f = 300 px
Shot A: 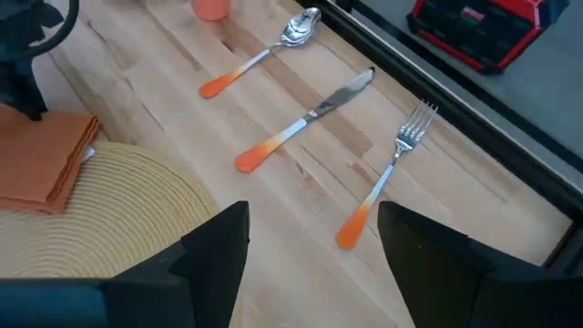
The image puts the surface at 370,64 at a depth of 0.41 metres.
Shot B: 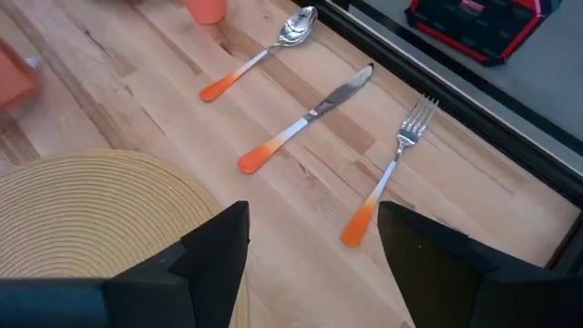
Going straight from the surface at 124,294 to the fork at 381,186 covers 0.32 metres.
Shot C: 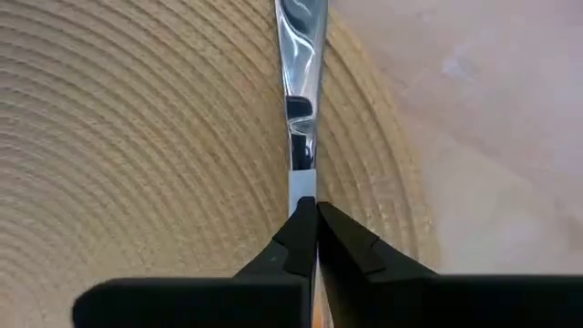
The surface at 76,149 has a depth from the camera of 0.11 metres.
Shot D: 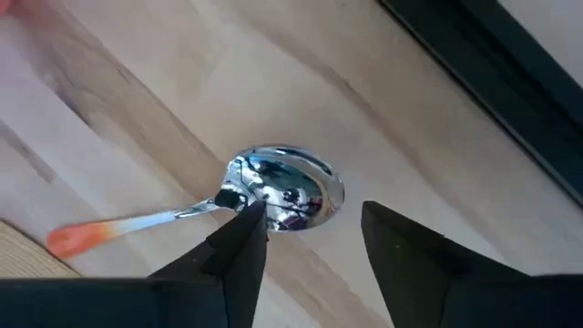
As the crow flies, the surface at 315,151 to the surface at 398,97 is 0.04 metres.
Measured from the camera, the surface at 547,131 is 0.10 metres away.
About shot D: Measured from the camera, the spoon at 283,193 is 0.13 metres away.
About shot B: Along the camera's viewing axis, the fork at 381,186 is 0.34 metres out.
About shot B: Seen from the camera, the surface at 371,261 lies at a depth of 0.30 metres.
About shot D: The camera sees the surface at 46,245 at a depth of 0.20 metres.
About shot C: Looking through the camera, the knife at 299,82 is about 0.10 metres away.
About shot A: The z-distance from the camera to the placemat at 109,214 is 0.31 metres.
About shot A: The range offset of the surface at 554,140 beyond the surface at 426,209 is 1.01 metres.
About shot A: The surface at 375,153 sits 0.36 metres from the camera.
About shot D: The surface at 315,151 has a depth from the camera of 0.14 metres.
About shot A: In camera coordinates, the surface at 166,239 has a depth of 0.31 metres.
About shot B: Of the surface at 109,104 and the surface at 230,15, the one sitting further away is the surface at 230,15.
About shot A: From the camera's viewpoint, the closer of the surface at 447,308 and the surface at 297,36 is the surface at 447,308.
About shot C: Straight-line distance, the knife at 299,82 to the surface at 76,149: 0.09 metres.
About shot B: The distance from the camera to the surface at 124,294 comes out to 0.04 metres.
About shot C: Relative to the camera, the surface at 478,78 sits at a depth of 0.10 metres.
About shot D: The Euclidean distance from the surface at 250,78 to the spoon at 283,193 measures 0.05 metres.
